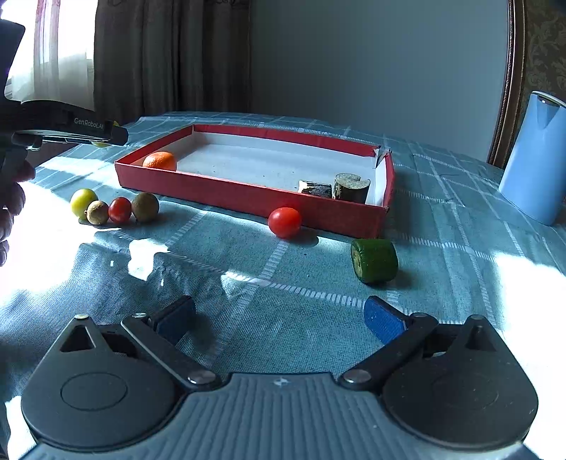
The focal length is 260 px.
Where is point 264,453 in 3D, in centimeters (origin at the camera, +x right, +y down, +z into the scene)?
(-0.3, 3.8, 3.5)

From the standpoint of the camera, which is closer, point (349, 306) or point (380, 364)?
point (380, 364)

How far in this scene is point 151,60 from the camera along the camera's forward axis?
74.2 cm

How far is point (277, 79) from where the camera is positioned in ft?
3.852

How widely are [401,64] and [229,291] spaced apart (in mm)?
1126

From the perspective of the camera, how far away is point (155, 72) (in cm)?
78.2

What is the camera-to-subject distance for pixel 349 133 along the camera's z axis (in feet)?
1.779

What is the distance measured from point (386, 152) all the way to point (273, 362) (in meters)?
0.323

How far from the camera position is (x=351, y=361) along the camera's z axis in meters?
0.125

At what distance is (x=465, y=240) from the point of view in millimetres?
231

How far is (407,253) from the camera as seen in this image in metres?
0.214

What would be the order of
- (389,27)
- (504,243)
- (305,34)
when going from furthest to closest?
(305,34)
(389,27)
(504,243)

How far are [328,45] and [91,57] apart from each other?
97.8 cm

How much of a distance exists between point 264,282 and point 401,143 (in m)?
0.517

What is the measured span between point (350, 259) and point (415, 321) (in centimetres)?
12.2

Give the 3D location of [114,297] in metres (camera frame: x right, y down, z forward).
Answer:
(-0.112, 0.042, 0.151)

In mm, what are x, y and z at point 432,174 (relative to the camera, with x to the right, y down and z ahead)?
(252, -101, 380)

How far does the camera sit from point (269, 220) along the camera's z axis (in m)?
0.221

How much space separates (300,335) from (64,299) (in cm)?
16.7

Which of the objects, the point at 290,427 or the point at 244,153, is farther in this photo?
the point at 244,153

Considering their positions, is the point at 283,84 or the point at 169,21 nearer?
the point at 169,21

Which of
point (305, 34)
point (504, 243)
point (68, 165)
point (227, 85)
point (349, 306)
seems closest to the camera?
point (349, 306)

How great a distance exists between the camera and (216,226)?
0.232 m
